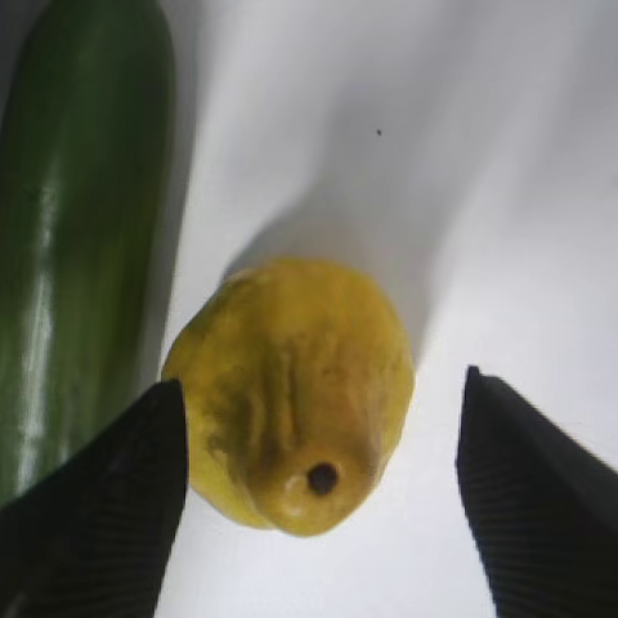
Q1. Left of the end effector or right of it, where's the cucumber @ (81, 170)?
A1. left

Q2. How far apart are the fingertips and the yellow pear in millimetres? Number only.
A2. 31

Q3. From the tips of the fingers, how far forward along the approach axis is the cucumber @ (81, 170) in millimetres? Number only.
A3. 68

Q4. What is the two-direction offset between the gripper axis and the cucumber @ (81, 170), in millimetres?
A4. left 63, up 31

